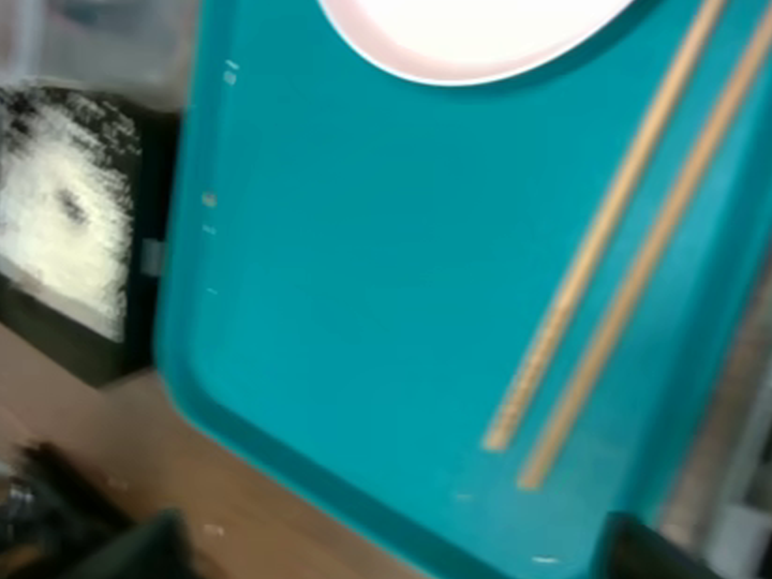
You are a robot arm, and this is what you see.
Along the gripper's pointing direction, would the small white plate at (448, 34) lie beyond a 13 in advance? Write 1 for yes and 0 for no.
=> 0
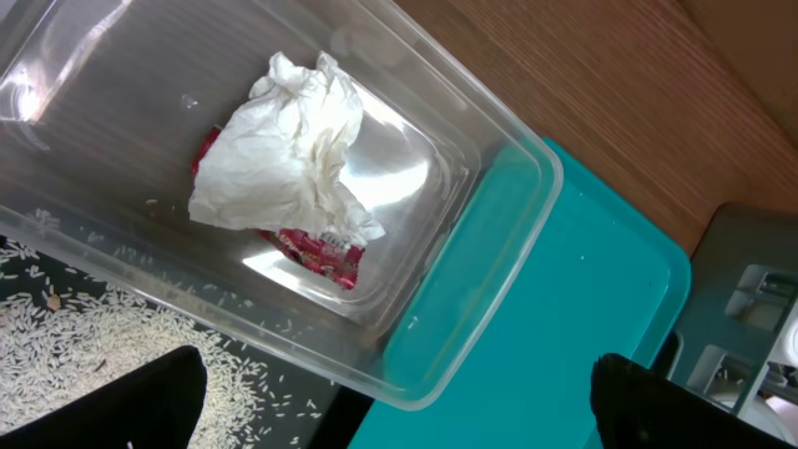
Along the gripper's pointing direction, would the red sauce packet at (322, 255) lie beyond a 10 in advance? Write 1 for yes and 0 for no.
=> 0
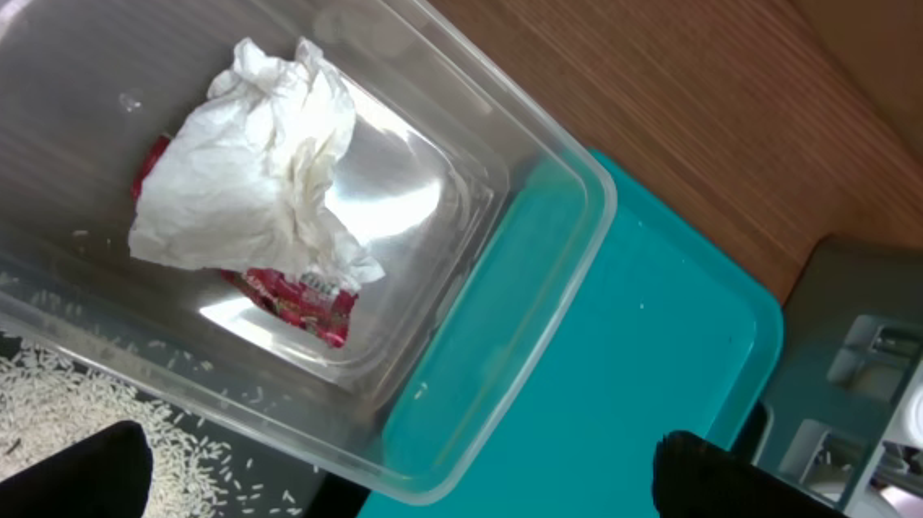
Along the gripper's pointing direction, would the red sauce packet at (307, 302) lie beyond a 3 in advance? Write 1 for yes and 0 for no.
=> 1
